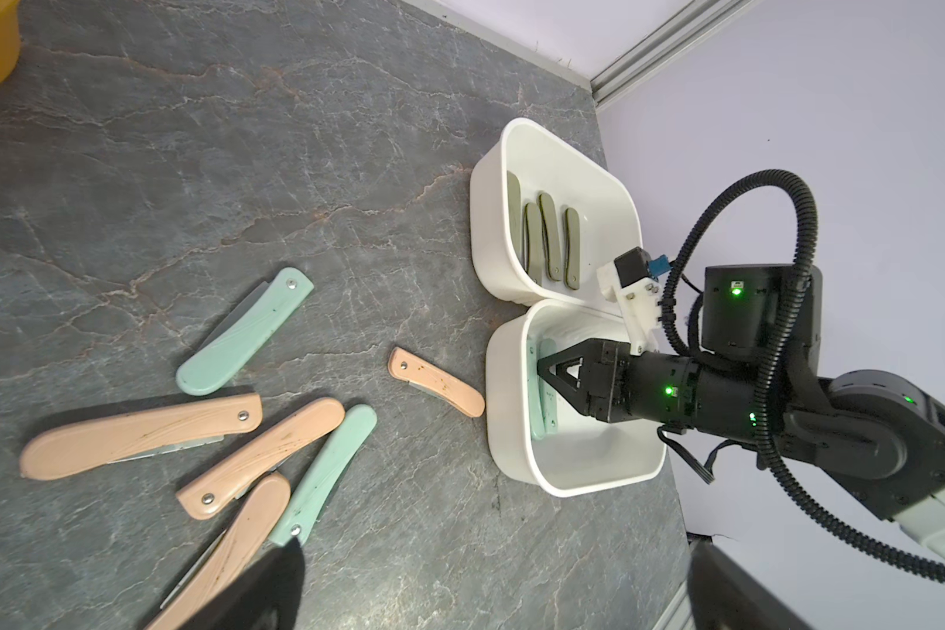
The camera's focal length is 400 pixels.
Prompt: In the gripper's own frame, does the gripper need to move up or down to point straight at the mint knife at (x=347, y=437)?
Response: down

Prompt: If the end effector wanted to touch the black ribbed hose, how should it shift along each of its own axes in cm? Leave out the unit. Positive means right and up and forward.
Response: [+23.2, -9.8, +6.7]

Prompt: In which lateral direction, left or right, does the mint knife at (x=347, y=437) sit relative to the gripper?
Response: left

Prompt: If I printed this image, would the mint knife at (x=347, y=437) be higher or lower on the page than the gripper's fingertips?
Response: higher

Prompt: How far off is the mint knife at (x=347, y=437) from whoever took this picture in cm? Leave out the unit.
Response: 27.9

